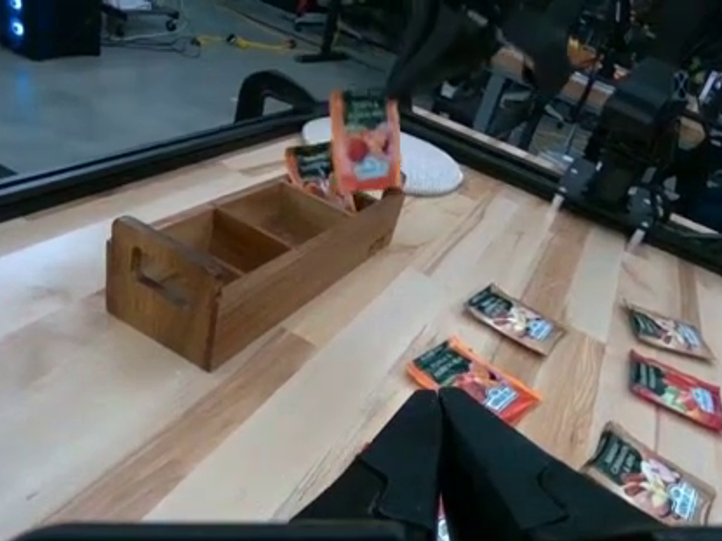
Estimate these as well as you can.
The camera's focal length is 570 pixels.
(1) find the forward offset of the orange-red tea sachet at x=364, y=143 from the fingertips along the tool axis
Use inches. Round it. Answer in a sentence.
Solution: Only counting the approach direction, the orange-red tea sachet at x=364, y=143 is forward of the fingertip plane by 14 in.
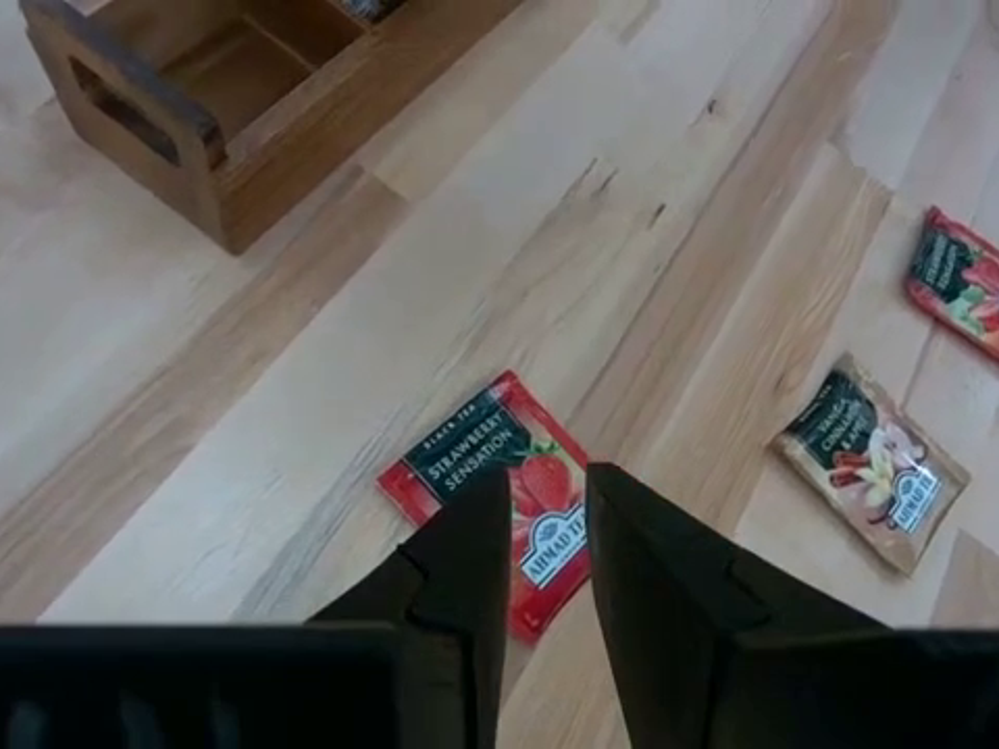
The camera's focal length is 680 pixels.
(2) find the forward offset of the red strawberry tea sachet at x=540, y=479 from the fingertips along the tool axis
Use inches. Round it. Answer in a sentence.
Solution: Only counting the approach direction, the red strawberry tea sachet at x=540, y=479 is forward of the fingertip plane by 5 in.
